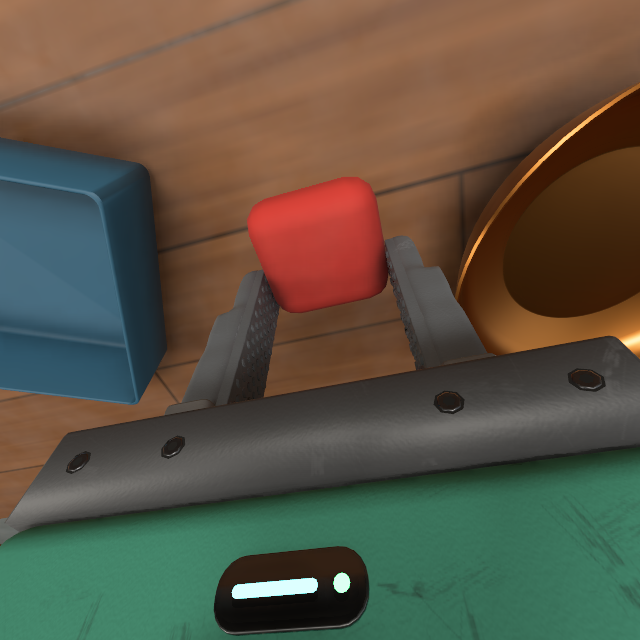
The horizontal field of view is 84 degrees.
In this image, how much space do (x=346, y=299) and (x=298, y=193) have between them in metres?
0.045

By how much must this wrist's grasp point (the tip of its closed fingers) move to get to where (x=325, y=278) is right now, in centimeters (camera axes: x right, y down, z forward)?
(-0.2, 0.3, -1.4)

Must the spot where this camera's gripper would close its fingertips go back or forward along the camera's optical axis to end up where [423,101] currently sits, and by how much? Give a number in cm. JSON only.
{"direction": "forward", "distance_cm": 7.6}

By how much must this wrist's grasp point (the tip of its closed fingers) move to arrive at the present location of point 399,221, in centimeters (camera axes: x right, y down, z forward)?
(5.8, -5.7, 12.3)

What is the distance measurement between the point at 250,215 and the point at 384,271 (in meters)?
0.055

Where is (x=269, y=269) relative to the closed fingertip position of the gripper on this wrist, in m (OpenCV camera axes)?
(-0.023, 0.000, -0.015)

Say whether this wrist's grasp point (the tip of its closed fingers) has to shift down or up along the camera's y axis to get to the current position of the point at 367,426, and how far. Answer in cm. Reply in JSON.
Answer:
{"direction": "down", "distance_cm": 3.7}

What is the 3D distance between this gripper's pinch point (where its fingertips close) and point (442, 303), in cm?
6.2

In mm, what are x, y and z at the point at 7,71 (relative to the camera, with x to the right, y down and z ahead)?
(-194, -154, 220)

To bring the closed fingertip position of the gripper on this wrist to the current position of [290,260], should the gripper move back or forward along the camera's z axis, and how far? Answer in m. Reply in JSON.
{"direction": "back", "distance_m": 0.019}

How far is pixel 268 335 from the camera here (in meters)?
0.136

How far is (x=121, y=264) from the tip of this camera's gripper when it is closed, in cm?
15.5

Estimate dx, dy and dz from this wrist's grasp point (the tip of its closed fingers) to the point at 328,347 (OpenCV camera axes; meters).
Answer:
(0.005, 0.047, 0.199)

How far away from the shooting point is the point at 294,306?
146 mm

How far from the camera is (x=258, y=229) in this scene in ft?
0.418

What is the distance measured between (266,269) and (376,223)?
0.045 meters

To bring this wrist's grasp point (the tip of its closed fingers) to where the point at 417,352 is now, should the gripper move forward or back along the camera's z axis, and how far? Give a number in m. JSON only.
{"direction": "back", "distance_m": 0.059}

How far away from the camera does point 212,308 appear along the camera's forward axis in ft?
1.062

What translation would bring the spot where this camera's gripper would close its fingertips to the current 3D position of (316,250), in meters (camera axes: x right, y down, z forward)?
(-0.005, -0.006, -0.021)

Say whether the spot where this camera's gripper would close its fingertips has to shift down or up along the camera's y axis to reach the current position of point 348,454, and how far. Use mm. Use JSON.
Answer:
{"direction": "down", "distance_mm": 41}
